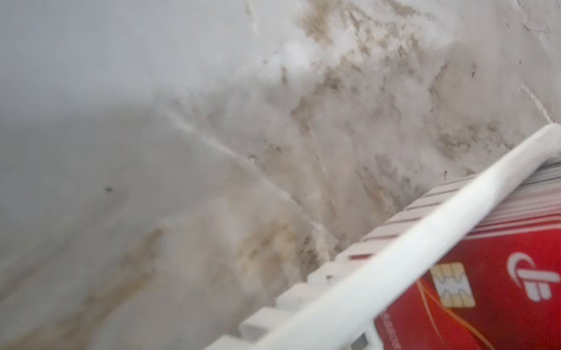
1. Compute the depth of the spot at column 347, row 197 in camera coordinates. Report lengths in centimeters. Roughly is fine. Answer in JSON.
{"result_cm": 11}
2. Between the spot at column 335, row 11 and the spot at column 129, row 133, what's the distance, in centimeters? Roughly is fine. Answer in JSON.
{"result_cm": 6}
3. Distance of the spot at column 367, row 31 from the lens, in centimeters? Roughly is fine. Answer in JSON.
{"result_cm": 12}
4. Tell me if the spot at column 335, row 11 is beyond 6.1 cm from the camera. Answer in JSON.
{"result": true}
